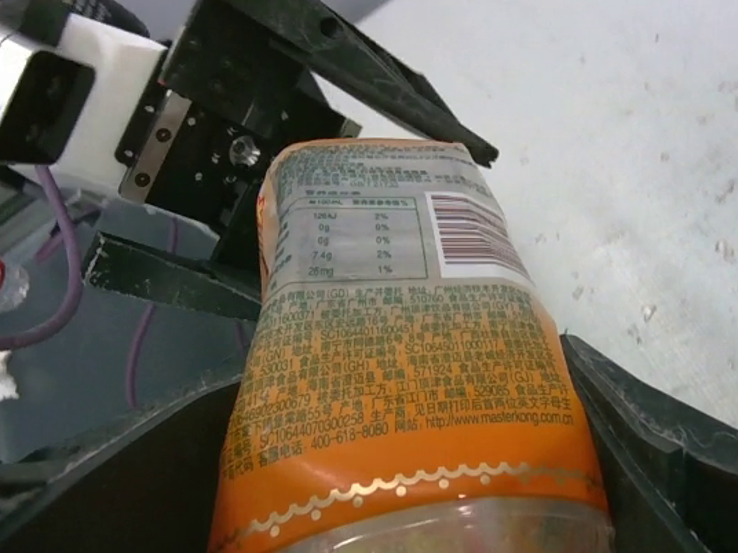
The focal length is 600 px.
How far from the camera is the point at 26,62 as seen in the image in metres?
0.20

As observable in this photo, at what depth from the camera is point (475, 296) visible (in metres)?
0.11

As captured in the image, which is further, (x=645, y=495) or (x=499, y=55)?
(x=499, y=55)

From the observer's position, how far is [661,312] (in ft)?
1.51

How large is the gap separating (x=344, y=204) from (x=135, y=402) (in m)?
0.62

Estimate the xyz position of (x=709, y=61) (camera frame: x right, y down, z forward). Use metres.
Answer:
(0.310, -0.197, 0.507)

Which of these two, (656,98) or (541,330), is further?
(656,98)

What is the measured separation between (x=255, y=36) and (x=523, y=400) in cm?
20.0

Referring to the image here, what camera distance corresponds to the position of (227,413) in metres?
0.10

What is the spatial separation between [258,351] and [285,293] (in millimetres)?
12

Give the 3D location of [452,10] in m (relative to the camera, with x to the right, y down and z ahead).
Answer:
(0.094, -0.300, 0.660)

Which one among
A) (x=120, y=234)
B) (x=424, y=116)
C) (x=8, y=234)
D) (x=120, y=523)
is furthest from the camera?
(x=8, y=234)

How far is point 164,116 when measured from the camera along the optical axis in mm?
246

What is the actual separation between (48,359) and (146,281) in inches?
23.82

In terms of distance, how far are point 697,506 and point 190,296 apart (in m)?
0.22

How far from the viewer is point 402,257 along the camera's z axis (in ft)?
0.40

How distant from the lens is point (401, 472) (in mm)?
85

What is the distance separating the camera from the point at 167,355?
0.68 m

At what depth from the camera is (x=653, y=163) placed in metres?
0.50

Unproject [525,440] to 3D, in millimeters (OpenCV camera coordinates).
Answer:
(24, 25, 89)

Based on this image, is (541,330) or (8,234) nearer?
(541,330)

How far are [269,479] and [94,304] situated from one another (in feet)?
2.44

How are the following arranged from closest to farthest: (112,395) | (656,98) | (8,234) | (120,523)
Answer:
(120,523) → (656,98) → (112,395) → (8,234)
